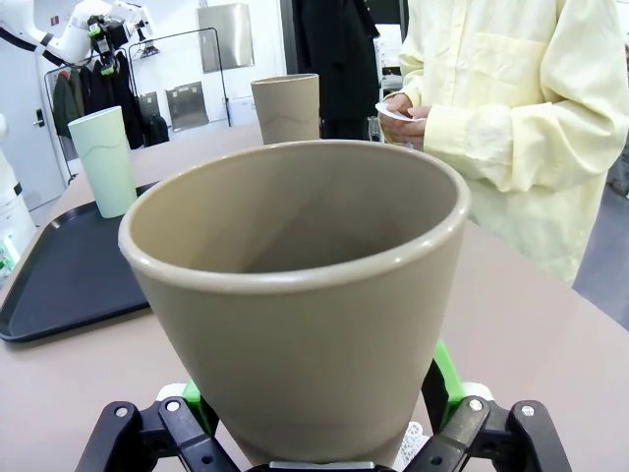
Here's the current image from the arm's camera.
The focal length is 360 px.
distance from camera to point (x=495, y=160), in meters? 0.444 m
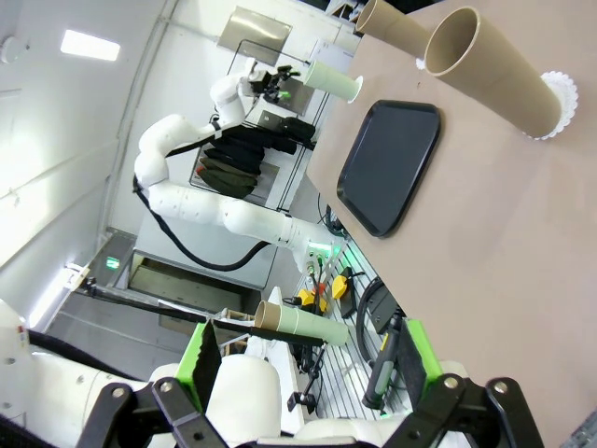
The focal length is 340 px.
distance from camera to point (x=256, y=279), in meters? 4.840 m
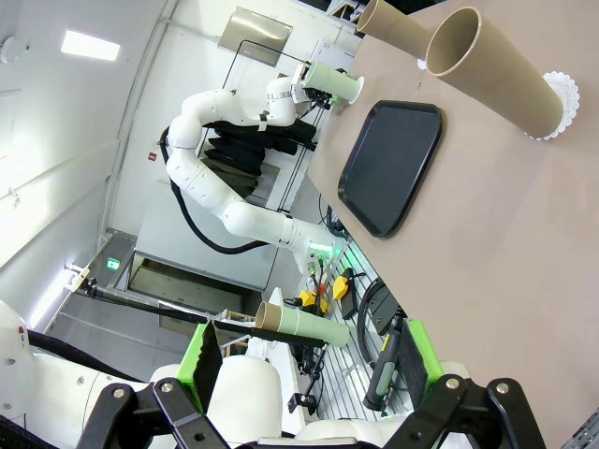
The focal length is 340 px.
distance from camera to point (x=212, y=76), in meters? 3.937 m
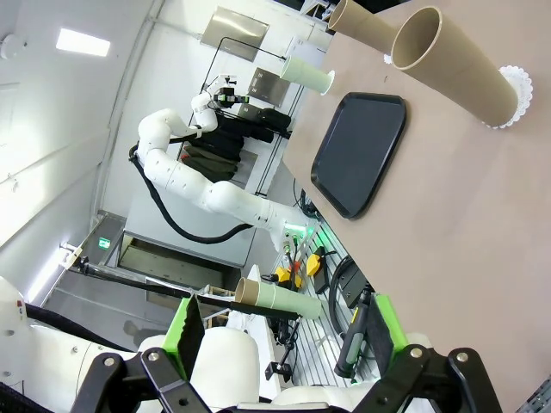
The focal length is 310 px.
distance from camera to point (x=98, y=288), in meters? 3.359 m
